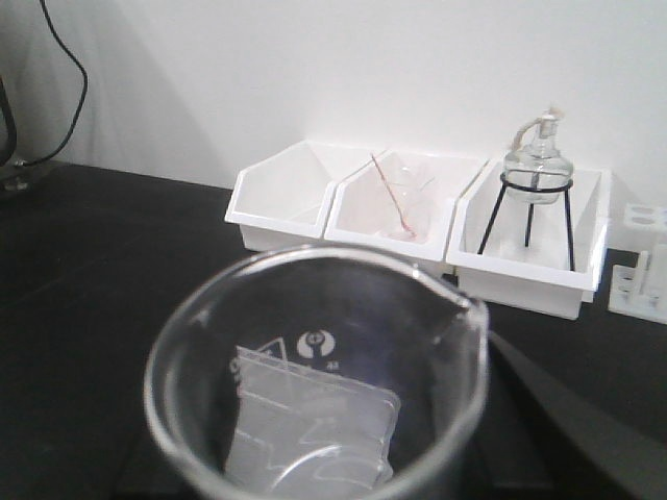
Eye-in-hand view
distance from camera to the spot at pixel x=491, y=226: 24.9 inches
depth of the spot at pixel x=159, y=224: 33.6 inches
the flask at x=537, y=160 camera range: 23.5 inches
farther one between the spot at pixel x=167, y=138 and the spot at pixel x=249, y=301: the spot at pixel x=167, y=138
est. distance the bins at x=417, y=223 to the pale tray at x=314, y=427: 25.1 inches
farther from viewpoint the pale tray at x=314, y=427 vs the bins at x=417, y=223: the bins
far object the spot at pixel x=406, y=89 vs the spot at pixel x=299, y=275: the spot at pixel x=406, y=89
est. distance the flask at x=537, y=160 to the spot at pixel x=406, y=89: 9.8 inches
